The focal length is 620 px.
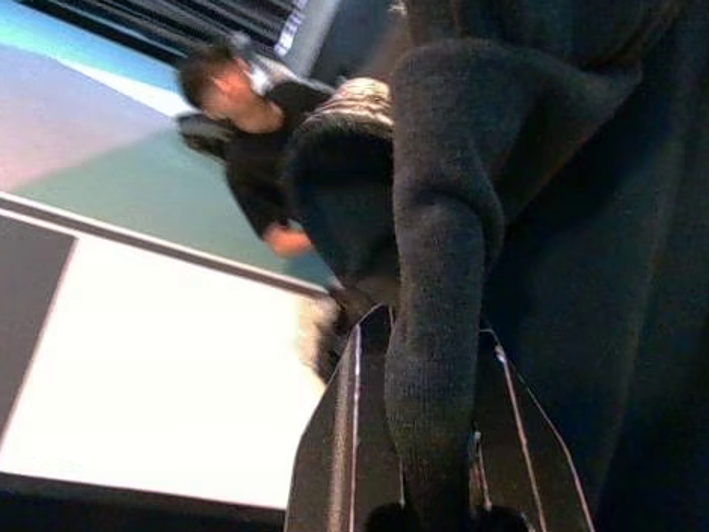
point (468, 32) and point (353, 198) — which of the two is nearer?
point (468, 32)

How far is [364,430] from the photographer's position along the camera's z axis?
7.0cm

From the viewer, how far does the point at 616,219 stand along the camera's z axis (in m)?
0.095

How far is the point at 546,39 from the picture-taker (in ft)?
0.253

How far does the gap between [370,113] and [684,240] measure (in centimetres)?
5.7

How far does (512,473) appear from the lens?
0.217ft

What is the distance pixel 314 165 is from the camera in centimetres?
10.6

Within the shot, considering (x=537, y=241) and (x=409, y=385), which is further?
(x=537, y=241)

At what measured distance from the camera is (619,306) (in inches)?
3.79

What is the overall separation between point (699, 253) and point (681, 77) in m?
0.031

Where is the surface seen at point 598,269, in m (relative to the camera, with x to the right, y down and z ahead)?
(0.038, 0.000, 0.096)

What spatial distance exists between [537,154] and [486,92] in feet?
0.047

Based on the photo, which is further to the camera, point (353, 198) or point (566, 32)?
point (353, 198)

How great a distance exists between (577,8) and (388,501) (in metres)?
0.064

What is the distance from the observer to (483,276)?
0.239 ft

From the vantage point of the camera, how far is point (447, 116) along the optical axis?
0.071 metres

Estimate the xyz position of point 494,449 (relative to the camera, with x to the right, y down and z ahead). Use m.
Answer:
(0.015, 0.020, 0.068)

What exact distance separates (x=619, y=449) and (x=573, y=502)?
4.9 cm

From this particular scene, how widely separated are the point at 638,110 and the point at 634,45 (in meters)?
0.015

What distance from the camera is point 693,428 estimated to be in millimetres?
105

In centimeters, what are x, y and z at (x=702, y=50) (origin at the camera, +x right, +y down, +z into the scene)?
(6.1, -3.8, 10.4)
